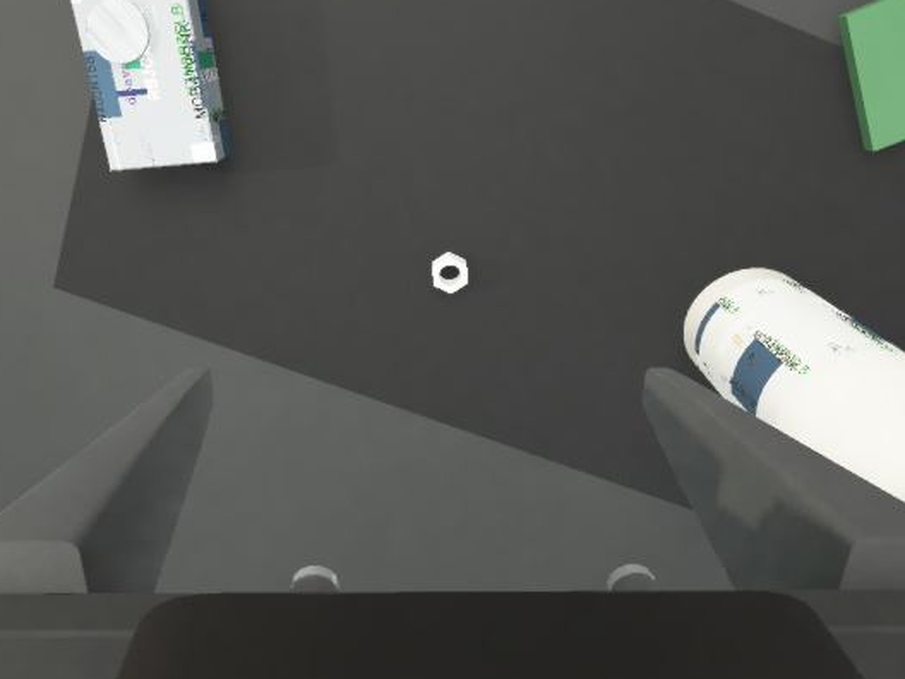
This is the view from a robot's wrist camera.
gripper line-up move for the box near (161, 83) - 10.0 centimeters to the left; 4.5 centimeters up
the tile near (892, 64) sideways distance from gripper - 20.5 centimeters to the right
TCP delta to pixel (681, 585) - 16.4 centimeters to the right; 23.5 centimeters down; 17.5 centimeters forward
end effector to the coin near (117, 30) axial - 16.9 centimeters
